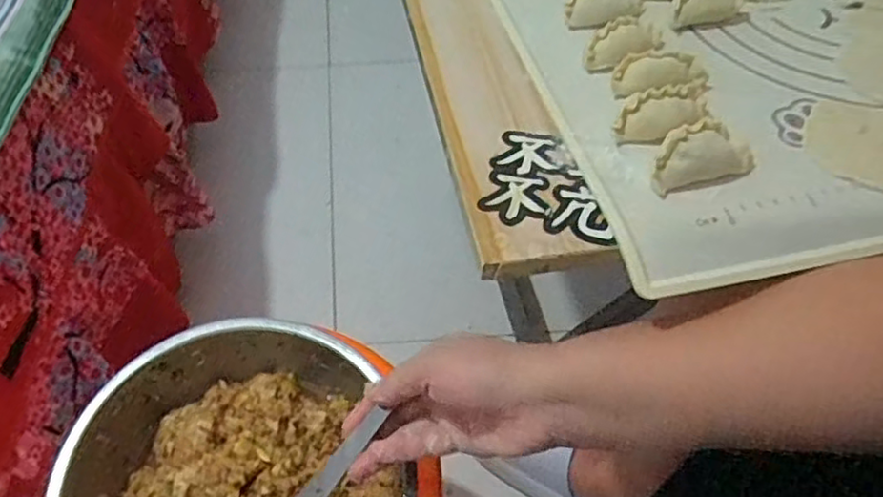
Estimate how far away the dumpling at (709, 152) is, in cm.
36.2
